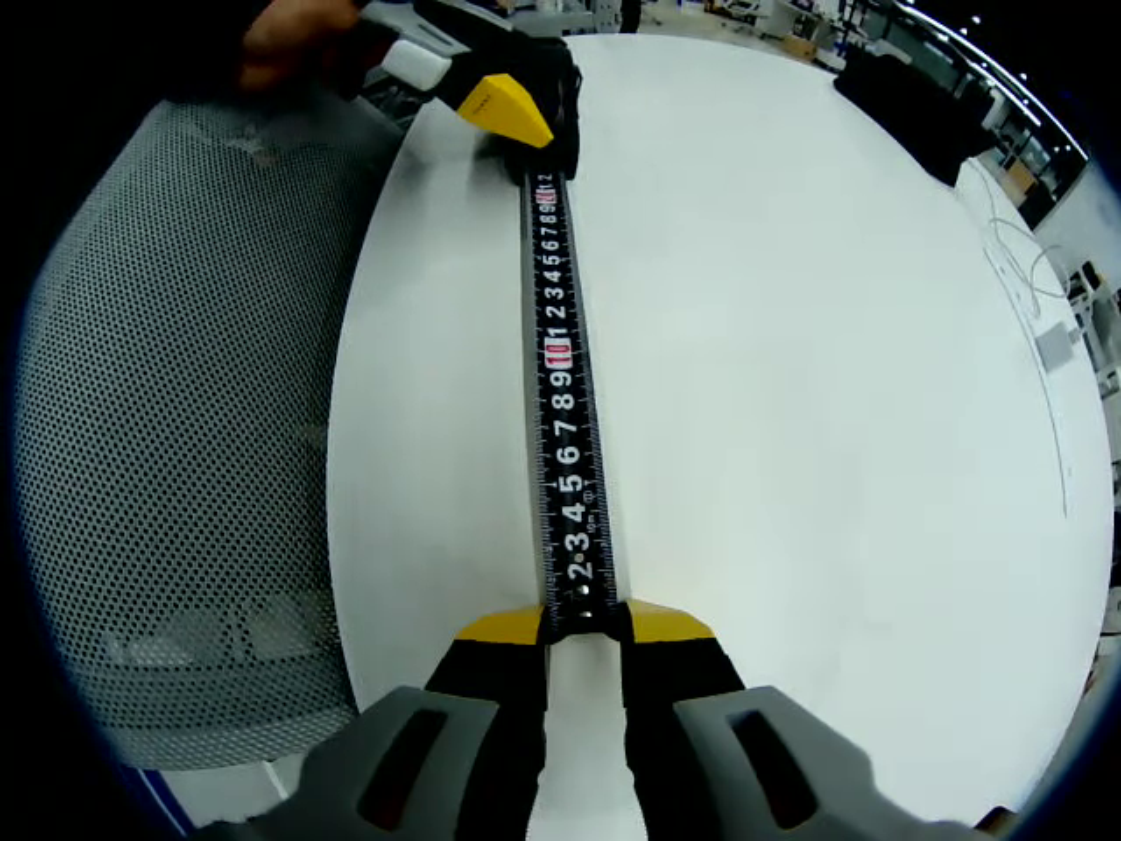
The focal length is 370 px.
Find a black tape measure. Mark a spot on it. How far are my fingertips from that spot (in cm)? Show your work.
Where the fingertips would meet: at (586, 600), depth ≈ 12.5 cm
Black tape measure: at (573, 524), depth ≈ 12.2 cm
Ahead = object depth - fingertip depth = 12.2 - 12.5 = -0.3 cm
Right of the fingertips ≈ -0.4 cm
Down from the fingertips ≈ -3.0 cm
Straight-line distance = √(ahead² + right² + down²) = √((-0.3)² + (-0.4)² + (-3.0)²) = 3.0 cm
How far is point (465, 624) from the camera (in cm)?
12.6
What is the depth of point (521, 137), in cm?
13.9
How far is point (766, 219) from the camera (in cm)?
17.0
